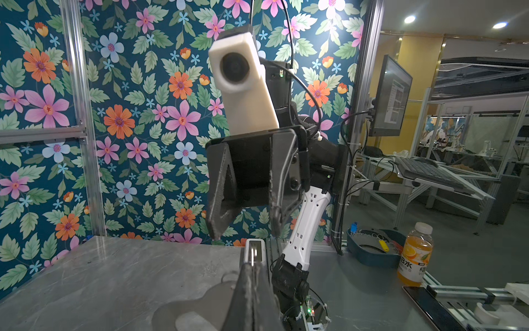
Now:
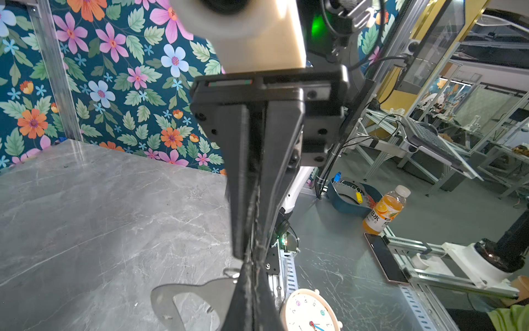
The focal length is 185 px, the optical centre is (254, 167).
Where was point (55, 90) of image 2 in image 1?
[89, 194]
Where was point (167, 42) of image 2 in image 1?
[178, 141]
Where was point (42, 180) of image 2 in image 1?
[67, 279]
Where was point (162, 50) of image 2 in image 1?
[175, 147]
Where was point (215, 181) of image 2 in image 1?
[228, 254]
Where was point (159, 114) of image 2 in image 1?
[173, 198]
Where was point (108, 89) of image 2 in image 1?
[132, 186]
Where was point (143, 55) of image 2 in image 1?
[161, 153]
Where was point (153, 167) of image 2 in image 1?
[168, 250]
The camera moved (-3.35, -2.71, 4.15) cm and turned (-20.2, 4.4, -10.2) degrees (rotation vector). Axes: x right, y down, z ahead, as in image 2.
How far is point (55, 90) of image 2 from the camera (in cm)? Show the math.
Same point in image 1: (89, 194)
Lens distortion: small
With the camera's turn undone = (89, 194) rotated by (20.2, -4.4, 10.2) degrees = (57, 93)
Parallax in y = 93 - 90 = 3 px, too small to triangulate
Estimated depth: about 62.5 cm
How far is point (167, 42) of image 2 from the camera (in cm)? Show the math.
Same point in image 1: (178, 141)
Lens distortion: small, but non-square pixels can throw off triangulation
Estimated depth: about 57.4 cm
